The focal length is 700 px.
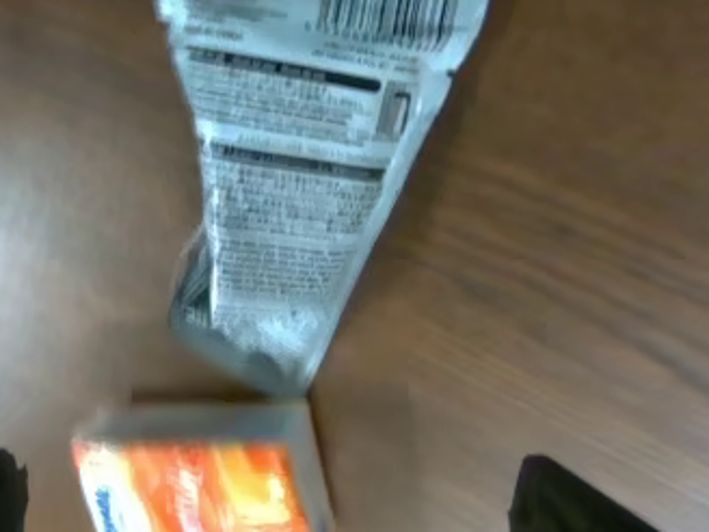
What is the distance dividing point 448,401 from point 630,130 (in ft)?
0.288

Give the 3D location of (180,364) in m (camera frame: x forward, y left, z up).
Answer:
(0.226, 0.057, -0.032)

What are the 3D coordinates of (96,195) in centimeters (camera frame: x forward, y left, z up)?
(21.3, 8.2, 2.2)

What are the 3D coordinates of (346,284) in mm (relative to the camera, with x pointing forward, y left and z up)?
(191, 3, -5)

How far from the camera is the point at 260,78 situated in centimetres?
16.0

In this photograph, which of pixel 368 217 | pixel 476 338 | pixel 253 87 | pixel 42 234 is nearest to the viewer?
pixel 253 87

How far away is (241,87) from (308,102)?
0.053ft

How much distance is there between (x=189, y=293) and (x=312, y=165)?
48 mm

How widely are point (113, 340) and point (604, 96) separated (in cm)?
16.4

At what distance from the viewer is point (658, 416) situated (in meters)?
0.198

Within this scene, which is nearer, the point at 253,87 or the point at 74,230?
the point at 253,87

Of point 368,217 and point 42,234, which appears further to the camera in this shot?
point 42,234

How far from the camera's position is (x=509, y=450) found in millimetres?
210

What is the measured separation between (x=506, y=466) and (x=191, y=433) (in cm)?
9.2

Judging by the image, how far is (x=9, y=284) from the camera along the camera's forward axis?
23.1 cm

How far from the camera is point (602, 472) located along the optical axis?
206 millimetres

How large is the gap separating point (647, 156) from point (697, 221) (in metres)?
0.020

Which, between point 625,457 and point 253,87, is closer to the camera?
point 253,87

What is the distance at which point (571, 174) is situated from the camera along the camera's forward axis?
0.182 meters

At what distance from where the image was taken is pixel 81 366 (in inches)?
9.24

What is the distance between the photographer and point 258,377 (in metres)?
0.210

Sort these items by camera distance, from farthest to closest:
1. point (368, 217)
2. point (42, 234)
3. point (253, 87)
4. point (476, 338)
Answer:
point (42, 234)
point (476, 338)
point (368, 217)
point (253, 87)

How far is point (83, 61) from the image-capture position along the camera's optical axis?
20.0 centimetres
